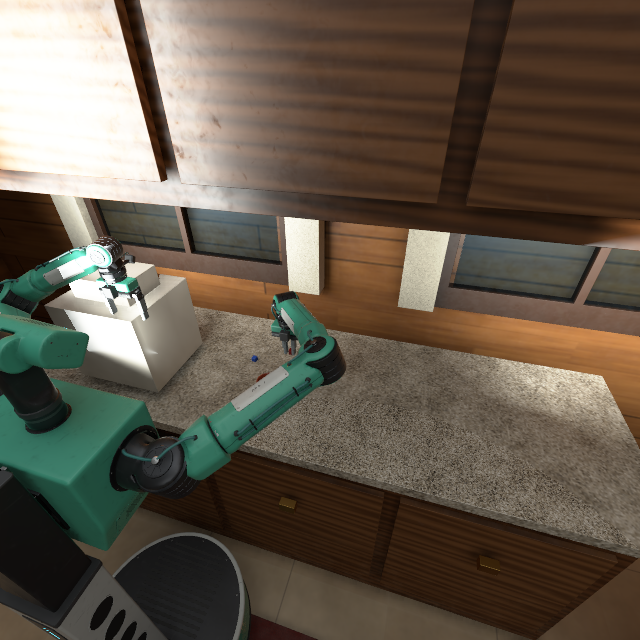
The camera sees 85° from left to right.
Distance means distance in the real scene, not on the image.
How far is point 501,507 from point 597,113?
940 mm

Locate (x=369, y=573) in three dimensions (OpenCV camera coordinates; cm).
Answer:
(21.6, 110.9, 152.7)

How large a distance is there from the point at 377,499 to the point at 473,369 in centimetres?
63.3

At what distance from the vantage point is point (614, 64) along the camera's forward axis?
563mm

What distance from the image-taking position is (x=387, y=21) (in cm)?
61.2

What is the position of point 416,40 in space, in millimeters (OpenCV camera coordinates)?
(170, -493, 615)

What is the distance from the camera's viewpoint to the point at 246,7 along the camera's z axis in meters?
0.658

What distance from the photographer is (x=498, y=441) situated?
3.697 ft

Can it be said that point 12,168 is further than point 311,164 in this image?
Yes

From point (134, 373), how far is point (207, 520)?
2.868 ft

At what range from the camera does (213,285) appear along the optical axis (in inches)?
84.68

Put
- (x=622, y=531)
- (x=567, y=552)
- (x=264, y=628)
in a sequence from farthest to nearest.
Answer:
(x=264, y=628), (x=567, y=552), (x=622, y=531)

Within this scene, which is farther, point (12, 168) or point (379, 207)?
point (12, 168)

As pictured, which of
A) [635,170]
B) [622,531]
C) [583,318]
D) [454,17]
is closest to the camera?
[454,17]

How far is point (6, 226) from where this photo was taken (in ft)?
7.806

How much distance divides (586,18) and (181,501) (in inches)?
78.67

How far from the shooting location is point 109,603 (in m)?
0.856

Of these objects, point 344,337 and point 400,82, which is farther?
point 344,337

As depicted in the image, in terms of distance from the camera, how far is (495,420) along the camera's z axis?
3.919 feet

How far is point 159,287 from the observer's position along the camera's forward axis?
126.8 centimetres

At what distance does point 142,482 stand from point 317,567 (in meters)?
1.348

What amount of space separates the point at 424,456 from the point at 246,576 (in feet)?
3.792

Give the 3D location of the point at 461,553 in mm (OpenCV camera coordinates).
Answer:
(477, 788, 1178)
